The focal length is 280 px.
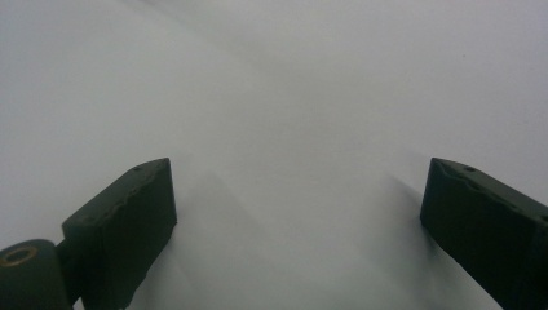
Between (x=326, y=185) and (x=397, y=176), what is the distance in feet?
0.093

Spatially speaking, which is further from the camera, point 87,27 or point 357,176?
point 87,27

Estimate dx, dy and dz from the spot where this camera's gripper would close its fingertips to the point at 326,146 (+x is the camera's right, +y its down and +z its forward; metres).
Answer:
(0.013, -0.010, 0.002)

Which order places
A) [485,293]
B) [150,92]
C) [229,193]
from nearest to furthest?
[485,293] → [229,193] → [150,92]

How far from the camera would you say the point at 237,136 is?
0.116 meters

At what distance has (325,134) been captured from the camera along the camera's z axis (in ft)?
0.383

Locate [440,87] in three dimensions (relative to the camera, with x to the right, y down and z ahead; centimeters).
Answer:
(7.7, -3.1, 12.9)

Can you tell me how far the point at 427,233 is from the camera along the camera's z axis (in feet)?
0.317

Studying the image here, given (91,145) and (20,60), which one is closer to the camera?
(91,145)

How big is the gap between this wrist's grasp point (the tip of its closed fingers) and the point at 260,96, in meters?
0.038

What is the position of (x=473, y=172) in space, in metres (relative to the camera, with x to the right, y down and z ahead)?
(0.055, 0.005, 0.076)

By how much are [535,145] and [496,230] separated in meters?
0.079

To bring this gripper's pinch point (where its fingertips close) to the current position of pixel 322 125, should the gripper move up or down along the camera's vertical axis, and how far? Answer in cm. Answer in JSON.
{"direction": "up", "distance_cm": 1.9}

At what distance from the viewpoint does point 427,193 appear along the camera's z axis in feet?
0.283

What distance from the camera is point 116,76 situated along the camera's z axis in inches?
5.12

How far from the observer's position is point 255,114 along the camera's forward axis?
121 millimetres

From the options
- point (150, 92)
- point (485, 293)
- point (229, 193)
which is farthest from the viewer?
point (150, 92)

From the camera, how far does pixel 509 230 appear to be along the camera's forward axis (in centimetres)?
6.2

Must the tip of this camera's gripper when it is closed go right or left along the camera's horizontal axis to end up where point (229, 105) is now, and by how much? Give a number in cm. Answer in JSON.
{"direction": "left", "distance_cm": 2.8}

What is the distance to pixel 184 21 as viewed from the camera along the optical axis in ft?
0.485

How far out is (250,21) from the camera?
0.148m

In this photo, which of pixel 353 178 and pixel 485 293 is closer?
pixel 485 293

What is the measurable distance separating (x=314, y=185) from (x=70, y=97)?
11.4cm

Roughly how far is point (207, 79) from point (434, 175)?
0.328ft

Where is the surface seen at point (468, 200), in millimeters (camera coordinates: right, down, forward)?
(50, 12, 72)

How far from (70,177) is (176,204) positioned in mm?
43

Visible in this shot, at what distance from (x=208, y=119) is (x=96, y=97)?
0.053 m
